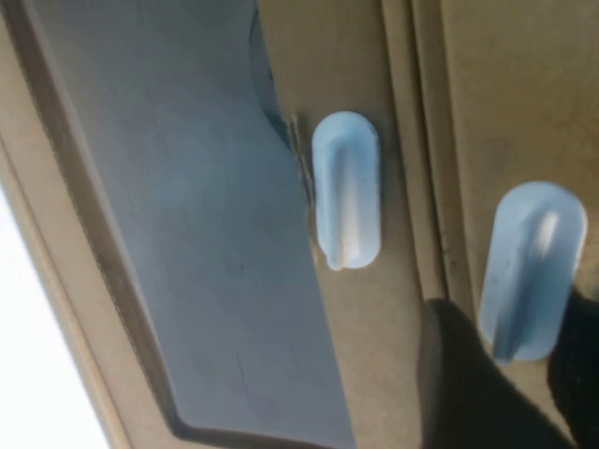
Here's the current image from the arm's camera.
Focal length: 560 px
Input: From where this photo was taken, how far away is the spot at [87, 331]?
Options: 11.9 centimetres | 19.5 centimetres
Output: 19.5 centimetres
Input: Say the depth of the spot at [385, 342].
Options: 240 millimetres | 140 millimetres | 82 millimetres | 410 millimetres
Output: 140 millimetres
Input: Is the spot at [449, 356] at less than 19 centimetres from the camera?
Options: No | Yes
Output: Yes
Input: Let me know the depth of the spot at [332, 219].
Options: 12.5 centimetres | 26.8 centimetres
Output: 12.5 centimetres
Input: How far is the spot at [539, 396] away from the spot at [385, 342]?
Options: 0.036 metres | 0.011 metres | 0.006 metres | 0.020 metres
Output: 0.036 metres
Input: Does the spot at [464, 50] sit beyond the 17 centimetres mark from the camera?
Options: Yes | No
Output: No
